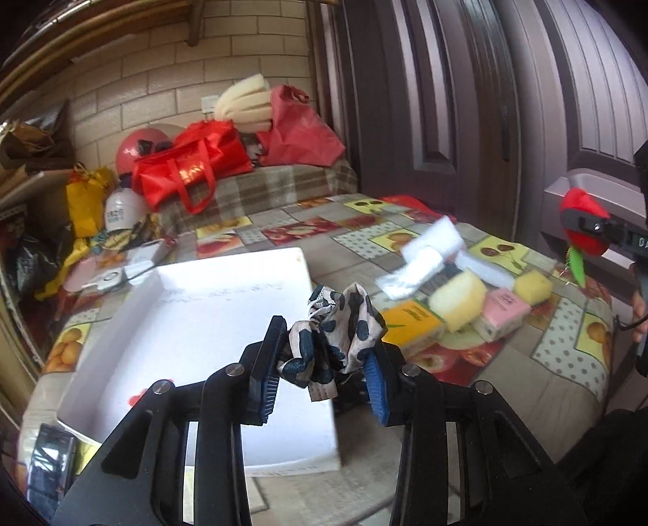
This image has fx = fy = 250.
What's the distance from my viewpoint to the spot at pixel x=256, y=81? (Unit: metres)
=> 0.698
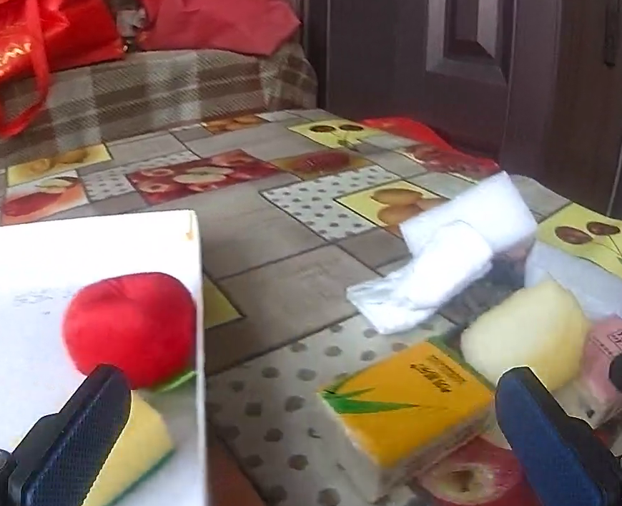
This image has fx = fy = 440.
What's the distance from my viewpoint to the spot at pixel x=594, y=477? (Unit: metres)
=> 0.061
